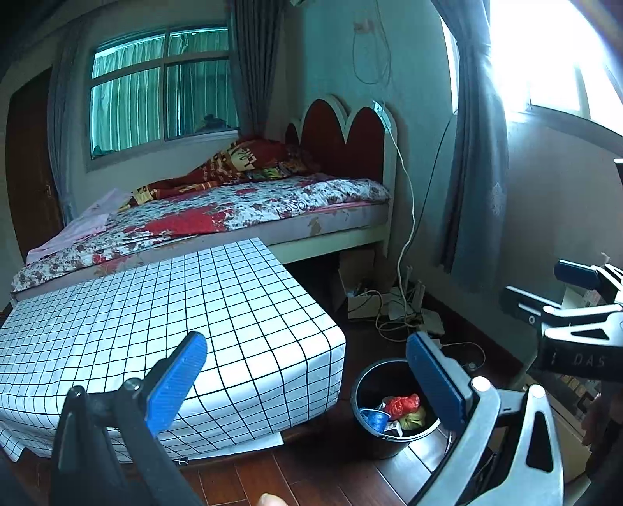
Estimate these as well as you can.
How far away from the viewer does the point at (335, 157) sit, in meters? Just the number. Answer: 1.403
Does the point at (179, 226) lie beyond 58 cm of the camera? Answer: Yes
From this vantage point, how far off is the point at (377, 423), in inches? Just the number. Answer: 17.8
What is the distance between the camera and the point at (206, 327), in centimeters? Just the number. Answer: 41.3
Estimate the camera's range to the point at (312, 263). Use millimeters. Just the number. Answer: 1374
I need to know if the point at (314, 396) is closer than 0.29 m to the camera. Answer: No
